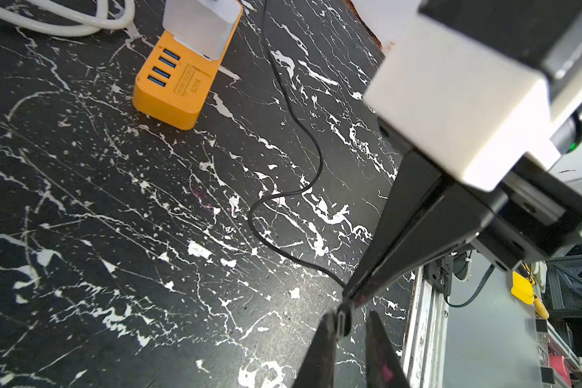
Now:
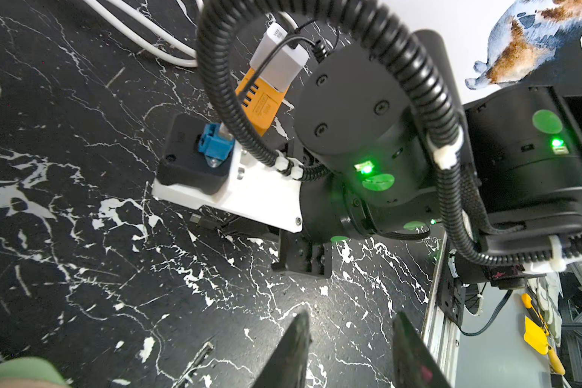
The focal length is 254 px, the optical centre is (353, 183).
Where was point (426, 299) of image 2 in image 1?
[413, 276]
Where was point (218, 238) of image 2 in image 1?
[148, 261]
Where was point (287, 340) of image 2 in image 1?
on the gripper
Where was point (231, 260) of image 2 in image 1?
[169, 284]
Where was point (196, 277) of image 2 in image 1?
[121, 315]
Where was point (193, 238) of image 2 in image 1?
[111, 268]
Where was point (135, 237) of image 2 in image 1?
[18, 285]
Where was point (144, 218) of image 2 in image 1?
[29, 256]
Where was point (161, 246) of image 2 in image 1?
[62, 288]
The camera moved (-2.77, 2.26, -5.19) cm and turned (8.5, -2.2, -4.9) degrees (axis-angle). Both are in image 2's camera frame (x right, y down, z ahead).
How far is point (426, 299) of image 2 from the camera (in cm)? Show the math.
In image 1: (413, 276)
Lens distortion: small, but non-square pixels can throw off triangulation
Depth by eye ~ 43.4 cm
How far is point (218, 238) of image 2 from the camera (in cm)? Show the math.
In image 1: (148, 261)
Lens distortion: small
Corrected for the turn = (148, 261) rotated by (-8.5, 2.2, 4.9) degrees = (146, 283)
Parallax in x = 146 - 218 = -72 px
Pixels from centre = 146 - 353 = -207 px
Depth = (focal length * move right - pixels from centre * move ahead) / parallax = (254 * (-2.77) - (-207) * (-5.19)) / (-72) = (-703.58 - 1074.33) / (-72) = -1777.91 / (-72) = 24.7 cm
